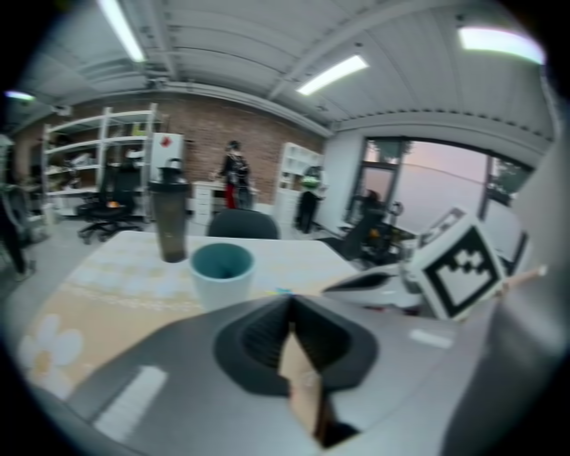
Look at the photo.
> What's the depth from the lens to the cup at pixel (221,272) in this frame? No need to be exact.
Estimated at 19 cm.
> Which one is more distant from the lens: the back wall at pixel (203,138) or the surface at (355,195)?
The surface at (355,195), I'd say.
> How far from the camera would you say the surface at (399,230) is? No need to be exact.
Somewhere near 225 cm.
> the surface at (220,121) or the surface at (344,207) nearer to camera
The surface at (220,121) is in front.
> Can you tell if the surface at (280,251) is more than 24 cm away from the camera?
Yes
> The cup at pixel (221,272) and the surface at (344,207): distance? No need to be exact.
Close to 340 cm.
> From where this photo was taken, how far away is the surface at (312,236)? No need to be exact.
It's roughly 289 cm from the lens.
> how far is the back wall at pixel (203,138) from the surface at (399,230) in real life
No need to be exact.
Around 433 cm, point to point.
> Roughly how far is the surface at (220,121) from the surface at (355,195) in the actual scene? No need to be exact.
Around 345 cm.
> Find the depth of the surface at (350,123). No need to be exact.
Estimated at 257 cm.
